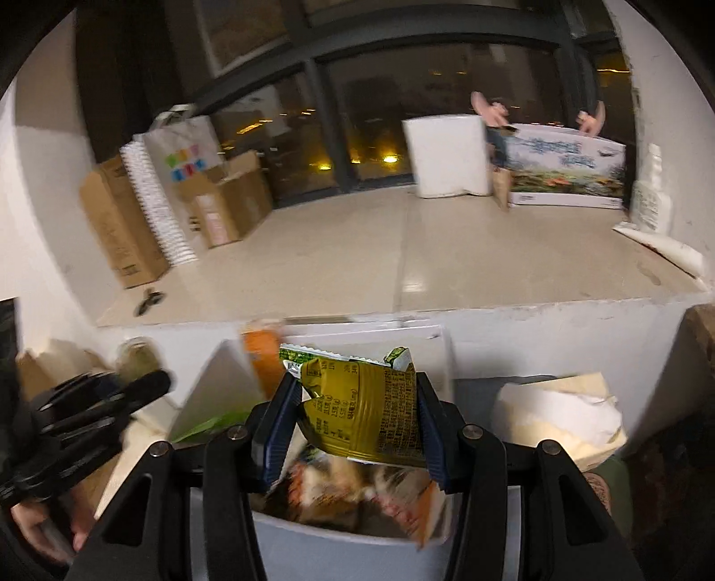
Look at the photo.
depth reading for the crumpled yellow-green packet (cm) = 9.7
